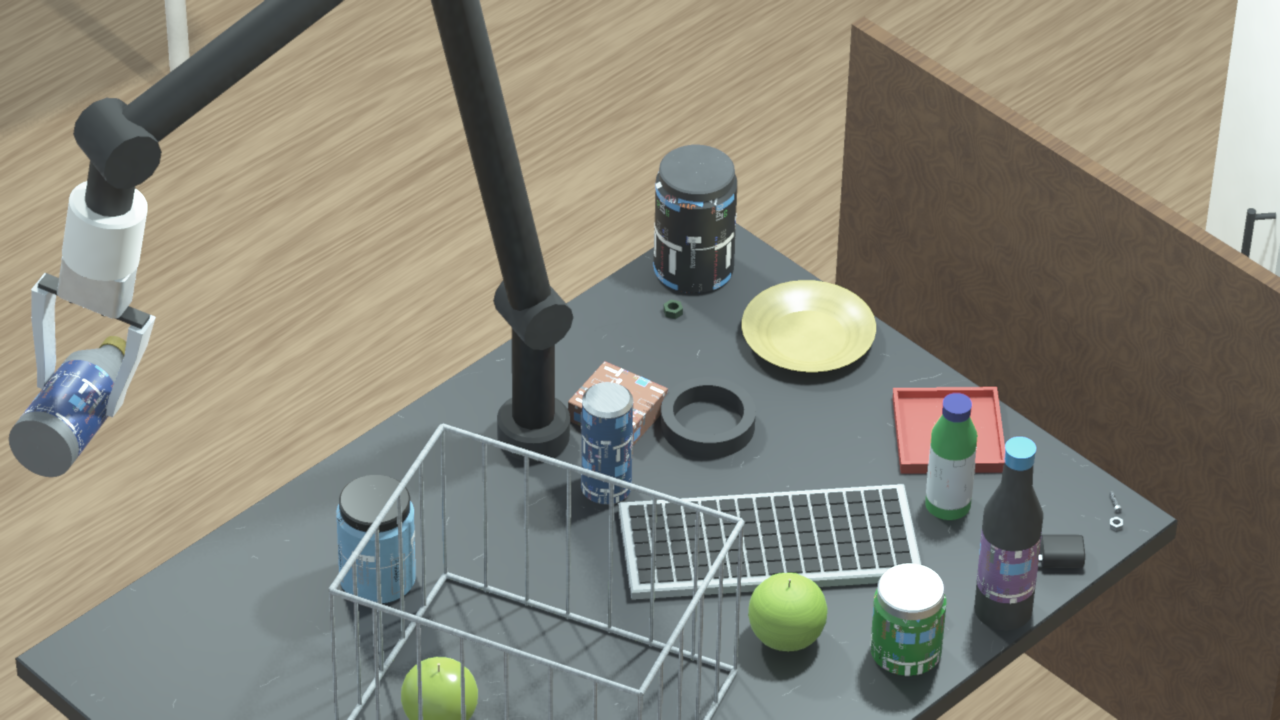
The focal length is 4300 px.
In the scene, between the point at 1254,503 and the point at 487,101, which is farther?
the point at 1254,503

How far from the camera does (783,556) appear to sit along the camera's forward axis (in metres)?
4.43

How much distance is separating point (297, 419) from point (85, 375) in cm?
138.4

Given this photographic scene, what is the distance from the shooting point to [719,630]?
13.825 ft

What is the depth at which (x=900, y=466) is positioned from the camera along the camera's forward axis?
4538mm

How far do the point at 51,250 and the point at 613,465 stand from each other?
4.975ft

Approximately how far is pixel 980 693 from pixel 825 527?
0.80m

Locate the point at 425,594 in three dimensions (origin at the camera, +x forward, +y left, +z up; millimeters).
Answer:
(4365, 218, -238)

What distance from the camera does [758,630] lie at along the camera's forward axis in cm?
431.8

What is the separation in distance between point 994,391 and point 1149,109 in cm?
147.0

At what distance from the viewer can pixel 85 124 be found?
3.94 meters

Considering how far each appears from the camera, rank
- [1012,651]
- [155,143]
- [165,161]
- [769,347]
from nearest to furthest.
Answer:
[155,143], [1012,651], [769,347], [165,161]

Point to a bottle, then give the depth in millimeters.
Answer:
[67,410], 4092 millimeters

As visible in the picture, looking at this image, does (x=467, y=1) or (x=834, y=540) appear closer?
(x=467, y=1)

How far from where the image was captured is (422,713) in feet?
13.66

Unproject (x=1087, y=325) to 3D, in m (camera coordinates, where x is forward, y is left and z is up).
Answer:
(4.826, -0.502, 0.039)

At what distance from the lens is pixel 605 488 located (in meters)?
4.47

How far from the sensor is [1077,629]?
512.7cm
